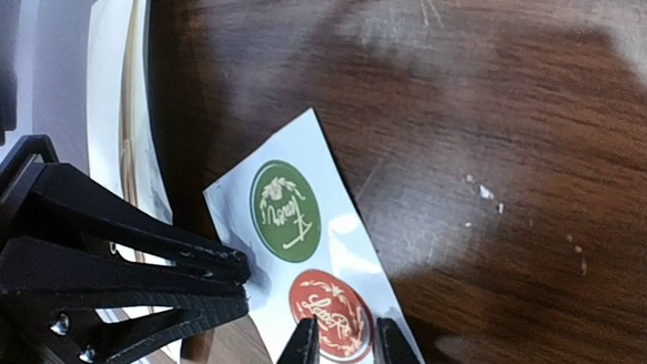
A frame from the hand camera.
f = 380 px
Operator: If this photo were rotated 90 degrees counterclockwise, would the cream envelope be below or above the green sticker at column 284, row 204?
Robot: below
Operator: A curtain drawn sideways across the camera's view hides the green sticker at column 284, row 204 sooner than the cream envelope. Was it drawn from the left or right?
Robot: right
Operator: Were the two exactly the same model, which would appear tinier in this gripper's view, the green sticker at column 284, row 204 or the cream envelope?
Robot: the cream envelope
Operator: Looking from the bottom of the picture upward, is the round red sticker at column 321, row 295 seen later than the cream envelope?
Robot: no
